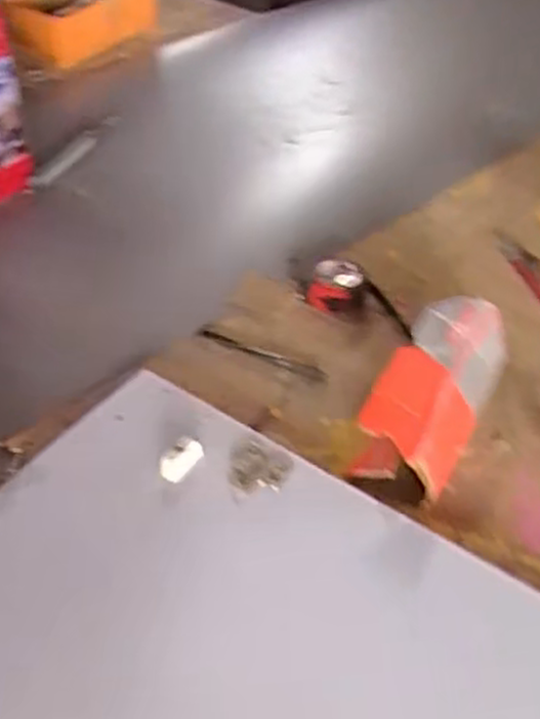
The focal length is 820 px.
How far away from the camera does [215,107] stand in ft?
4.379

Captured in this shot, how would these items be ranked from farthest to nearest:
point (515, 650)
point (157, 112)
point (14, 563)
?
point (157, 112) > point (14, 563) > point (515, 650)

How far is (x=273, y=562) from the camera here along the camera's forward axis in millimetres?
664

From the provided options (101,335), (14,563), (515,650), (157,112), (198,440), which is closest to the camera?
(515,650)

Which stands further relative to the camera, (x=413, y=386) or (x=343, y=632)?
(x=413, y=386)

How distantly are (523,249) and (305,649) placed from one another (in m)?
0.558

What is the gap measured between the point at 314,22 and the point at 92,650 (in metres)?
1.403

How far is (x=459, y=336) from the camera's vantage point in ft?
2.464

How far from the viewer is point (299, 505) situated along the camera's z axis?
0.700 meters

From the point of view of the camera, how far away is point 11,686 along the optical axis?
60.7cm

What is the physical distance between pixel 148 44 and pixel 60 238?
0.586 m

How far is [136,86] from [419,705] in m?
1.095

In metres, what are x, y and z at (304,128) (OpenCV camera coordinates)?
(0.052, -0.346, 1.210)

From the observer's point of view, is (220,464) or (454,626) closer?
(454,626)

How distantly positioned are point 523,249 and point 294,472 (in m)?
0.431

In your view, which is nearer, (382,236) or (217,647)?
(217,647)

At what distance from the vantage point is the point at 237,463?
72.4 cm

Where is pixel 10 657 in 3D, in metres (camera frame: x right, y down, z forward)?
(-0.187, 0.215, 0.621)

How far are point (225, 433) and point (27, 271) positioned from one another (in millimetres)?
403

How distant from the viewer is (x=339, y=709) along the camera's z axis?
0.584m

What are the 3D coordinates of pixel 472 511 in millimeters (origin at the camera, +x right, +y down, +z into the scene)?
(176, 131, 715)

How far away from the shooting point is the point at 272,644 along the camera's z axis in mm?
621

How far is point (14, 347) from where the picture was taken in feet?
3.118
